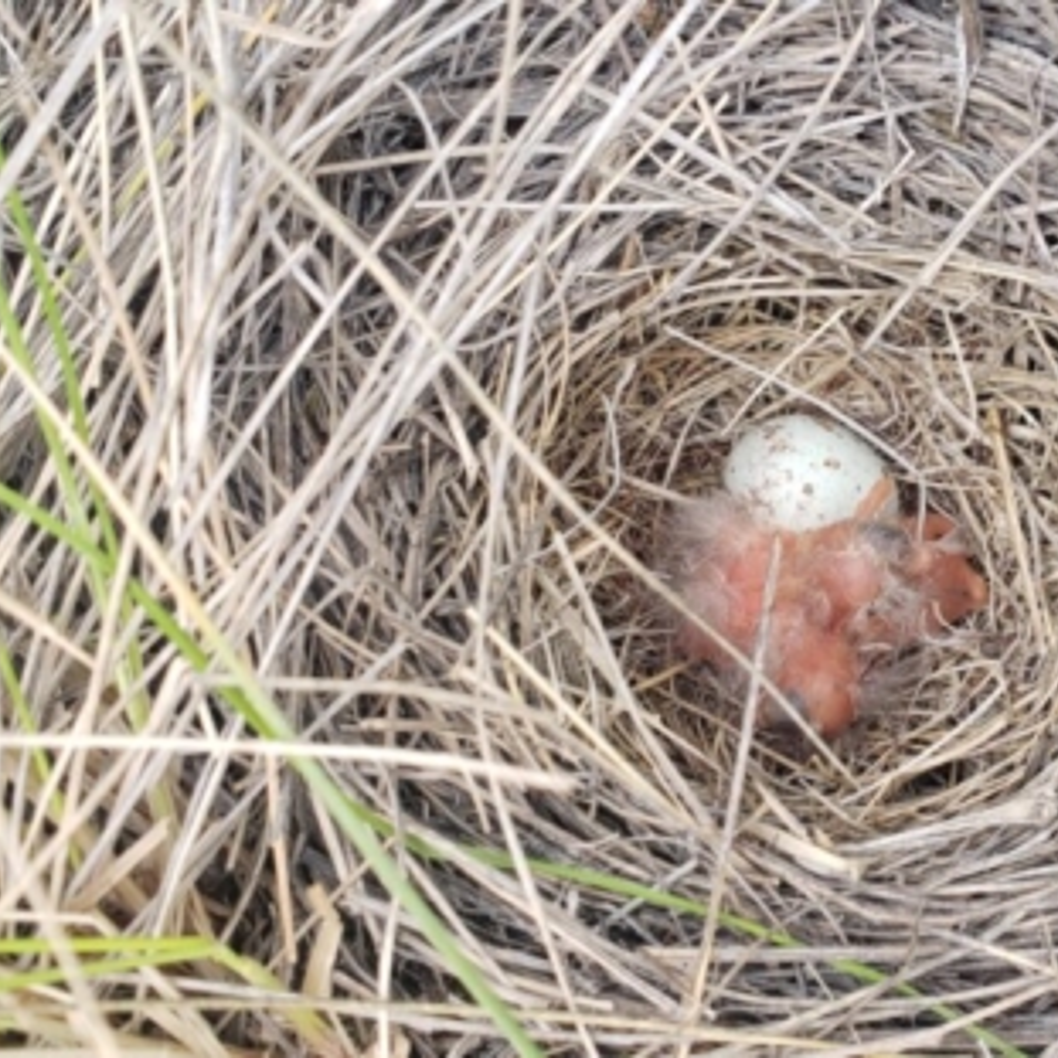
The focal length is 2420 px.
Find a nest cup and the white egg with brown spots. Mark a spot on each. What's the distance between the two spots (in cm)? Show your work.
Nest cup: pixel (947, 454), depth ≈ 27.4 cm
White egg with brown spots: pixel (801, 471), depth ≈ 26.5 cm
Offset across the image ≈ 1.7 cm
Depth offset = 27.4 − 26.5 = 0.9 cm
Distance = √(offset across the image² + depth offset²) = √(1.7² + 0.9²) = 1.9 cm
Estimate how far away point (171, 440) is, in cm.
21.3
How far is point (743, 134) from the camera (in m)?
0.247
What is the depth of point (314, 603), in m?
0.229
